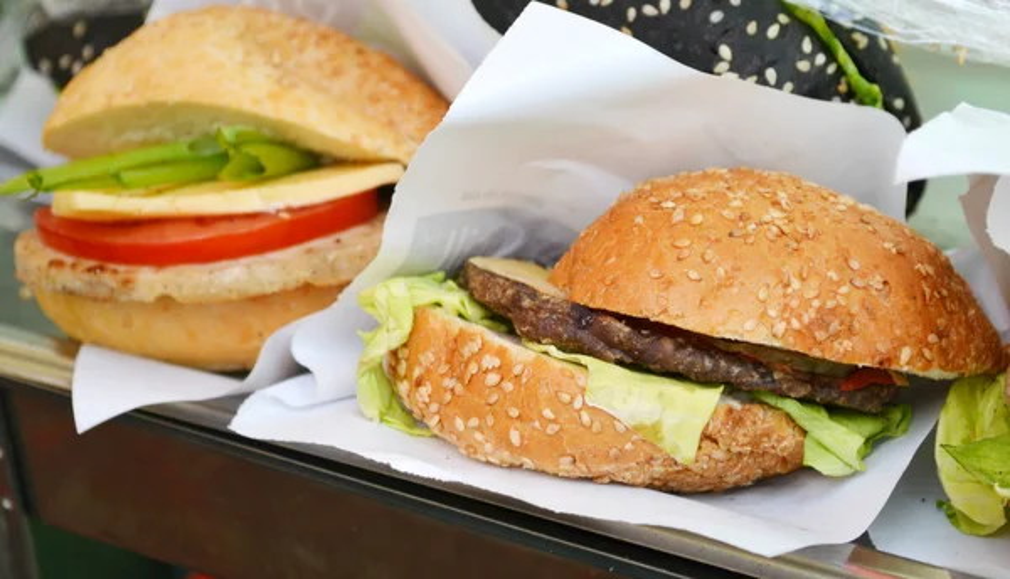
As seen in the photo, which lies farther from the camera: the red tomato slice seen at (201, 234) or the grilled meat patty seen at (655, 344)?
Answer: the red tomato slice
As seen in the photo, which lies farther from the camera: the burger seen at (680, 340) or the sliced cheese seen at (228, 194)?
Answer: the sliced cheese
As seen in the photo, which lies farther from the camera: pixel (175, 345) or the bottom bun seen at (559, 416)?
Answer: pixel (175, 345)
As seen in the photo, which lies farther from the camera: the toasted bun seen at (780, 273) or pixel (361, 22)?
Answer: pixel (361, 22)
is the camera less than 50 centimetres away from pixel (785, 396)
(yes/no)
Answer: yes
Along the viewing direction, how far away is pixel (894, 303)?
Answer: ~34 centimetres
